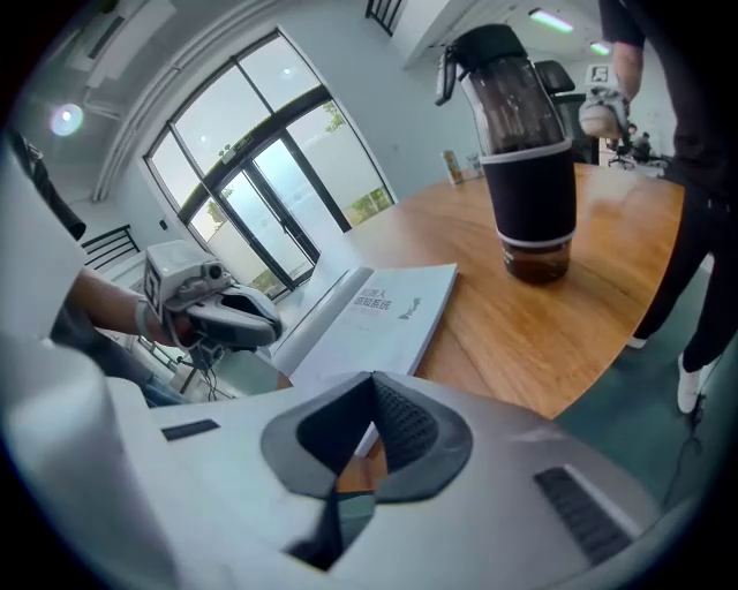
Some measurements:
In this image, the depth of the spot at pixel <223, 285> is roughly 7.4 in.
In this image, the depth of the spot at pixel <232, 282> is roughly 8.2 in.
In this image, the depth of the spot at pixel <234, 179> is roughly 90.7 in.
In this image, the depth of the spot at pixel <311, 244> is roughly 122.9 in.
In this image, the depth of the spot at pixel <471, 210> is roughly 15.2 in.
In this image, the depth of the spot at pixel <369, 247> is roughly 21.5 in.
